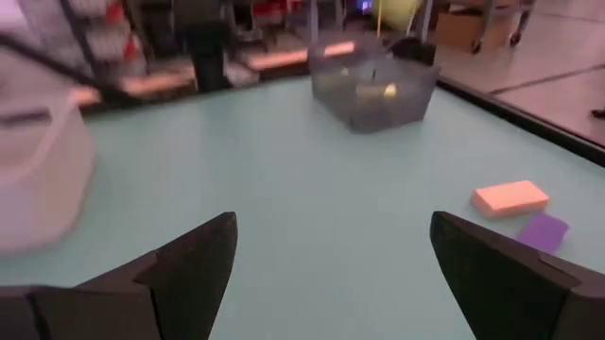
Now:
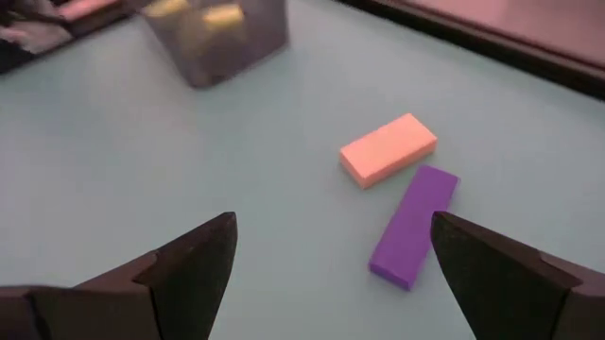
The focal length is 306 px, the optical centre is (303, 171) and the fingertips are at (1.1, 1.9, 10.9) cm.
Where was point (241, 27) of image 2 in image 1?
[391, 101]
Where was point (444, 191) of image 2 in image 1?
[556, 233]
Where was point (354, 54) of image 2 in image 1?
[478, 136]
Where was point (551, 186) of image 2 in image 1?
out of view
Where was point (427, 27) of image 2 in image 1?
[540, 131]
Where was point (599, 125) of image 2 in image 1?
out of view
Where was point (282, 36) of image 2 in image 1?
[419, 112]
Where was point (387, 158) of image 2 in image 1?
[511, 202]
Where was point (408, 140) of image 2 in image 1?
[528, 194]
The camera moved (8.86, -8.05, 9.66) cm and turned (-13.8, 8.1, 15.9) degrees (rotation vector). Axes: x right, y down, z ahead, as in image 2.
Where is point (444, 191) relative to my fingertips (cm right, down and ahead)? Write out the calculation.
Match in image 1: (556, 233)
Lens distortion: small
Without the rotation = (556, 233) rotated by (13.8, -8.1, -15.9) degrees = (489, 98)
Parallax in y = 98 - 191 = -93 px
Pixels from centre = 98 - 171 = -73 px
Depth = (focal length * move down - pixels from centre * move ahead) / parallax = (306 * (-8.05) - (-73) * 9.66) / (-93) = (-2463.3 - (-705.18)) / (-93) = -1758.12 / (-93) = 18.9 cm
Right of the camera = (x - centre x) * depth / focal length = (444 - 303) * 18.9 / 306 = 8.7 cm
Down from the camera = (y - centre y) * depth / focal length = (191 - 171) * 18.9 / 306 = 1.2 cm
Offset = (right, down, depth) - fingertips = (8.7, 1.2, 18.9) - (1.1, 1.9, 10.9) = (7.6, -0.7, 8.0) cm
Between the fingers? no
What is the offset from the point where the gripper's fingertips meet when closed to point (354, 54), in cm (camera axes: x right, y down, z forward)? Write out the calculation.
Match in image 1: (478, 136)
Lens distortion: small
Without the rotation = (478, 136) rotated by (13.8, -8.1, -15.9) degrees = (409, 21)
Parallax in x = 409 - 354 = 55 px
Pixels from centre = 409 - 303 = 106 px
Depth = (focal length * move right - pixels from centre * move ahead) / parallax = (306 * 8.86 - 106 * 9.66) / 55 = (2711.16 - 1023.96) / 55 = 1687.2 / 55 = 30.7 cm
Right of the camera = (x - centre x) * depth / focal length = (354 - 303) * 30.7 / 306 = 5.1 cm
Down from the camera = (y - centre y) * depth / focal length = (54 - 171) * 30.7 / 306 = -11.7 cm
Offset = (right, down, depth) - fingertips = (5.1, -11.7, 30.7) - (1.1, 1.9, 10.9) = (4.0, -13.6, 19.8) cm
Between the fingers? no
